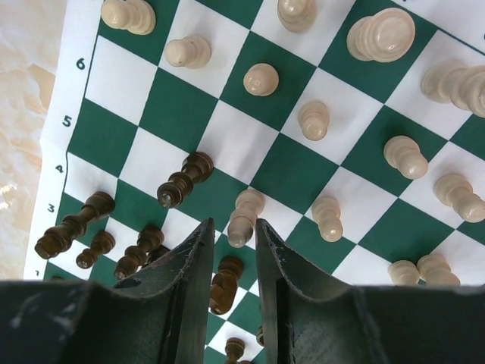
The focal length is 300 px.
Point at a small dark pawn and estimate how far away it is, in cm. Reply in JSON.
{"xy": [103, 243], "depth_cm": 20.9}
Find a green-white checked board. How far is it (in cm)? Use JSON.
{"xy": [129, 114], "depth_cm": 17.3}
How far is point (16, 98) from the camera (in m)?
0.185
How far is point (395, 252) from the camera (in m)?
0.175
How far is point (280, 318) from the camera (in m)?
0.067
